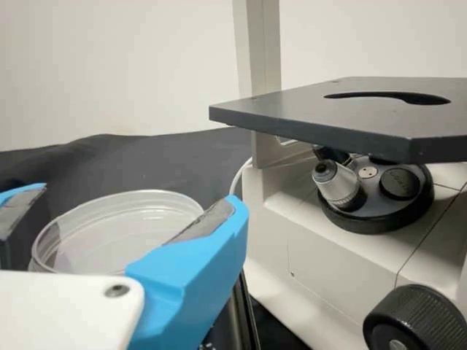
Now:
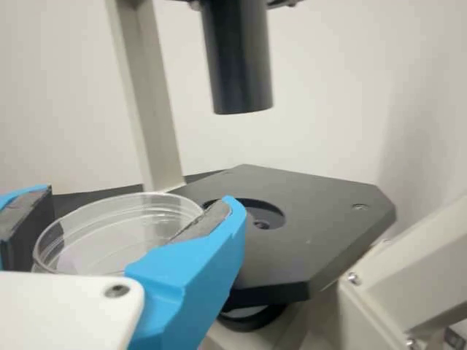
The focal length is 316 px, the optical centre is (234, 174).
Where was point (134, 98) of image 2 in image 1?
out of view
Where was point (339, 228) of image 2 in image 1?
out of view
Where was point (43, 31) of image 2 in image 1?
out of view
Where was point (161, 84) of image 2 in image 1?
out of view
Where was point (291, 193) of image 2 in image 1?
[430, 85]
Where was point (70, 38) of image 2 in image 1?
out of view
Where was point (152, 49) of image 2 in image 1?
out of view
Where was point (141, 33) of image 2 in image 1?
out of view
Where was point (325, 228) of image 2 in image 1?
out of view
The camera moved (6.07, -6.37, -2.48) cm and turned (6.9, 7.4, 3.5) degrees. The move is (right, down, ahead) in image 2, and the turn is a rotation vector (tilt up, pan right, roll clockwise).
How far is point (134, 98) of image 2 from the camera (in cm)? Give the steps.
Match in image 1: out of view, so can't triangulate
Estimated depth ≈ 32.4 cm
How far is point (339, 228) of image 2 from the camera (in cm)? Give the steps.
Match in image 1: out of view, so can't triangulate
Estimated depth ≈ 22.0 cm
